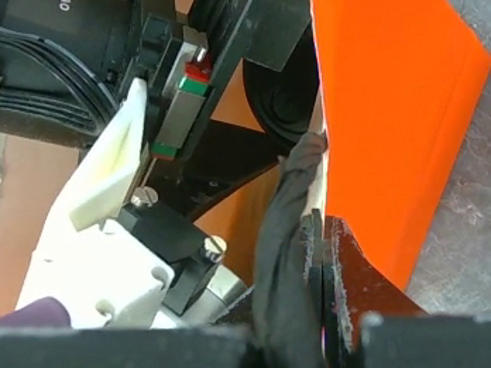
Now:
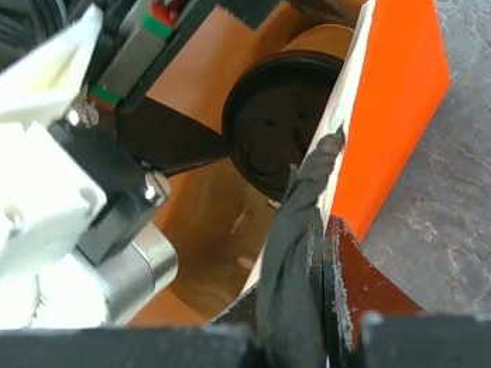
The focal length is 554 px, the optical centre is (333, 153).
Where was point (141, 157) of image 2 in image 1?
moved
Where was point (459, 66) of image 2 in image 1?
[486, 35]
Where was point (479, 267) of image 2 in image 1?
out of view
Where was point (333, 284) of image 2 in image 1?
on the gripper
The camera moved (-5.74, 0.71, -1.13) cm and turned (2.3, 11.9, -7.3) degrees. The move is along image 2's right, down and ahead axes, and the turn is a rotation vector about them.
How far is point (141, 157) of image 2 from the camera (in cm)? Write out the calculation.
Match in image 1: it moved, so can't triangulate
Depth by eye ≈ 21.8 cm
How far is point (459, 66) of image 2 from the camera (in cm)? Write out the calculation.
Match in image 1: (486, 35)
Lens distortion: small
Without the rotation = (486, 35) rotated by (-2.3, -11.9, 7.3) degrees = (379, 74)
Parallax in x = 379 − 459 = -80 px
Pixels from centre = 379 − 333 = 46 px
Depth = (focal length × move right − pixels from centre × move ahead) / parallax = (554 × (-5.74) − 46 × (-1.13)) / (-80) = (-3179.96 − (-51.98)) / (-80) = -3127.98 / (-80) = 39.1 cm
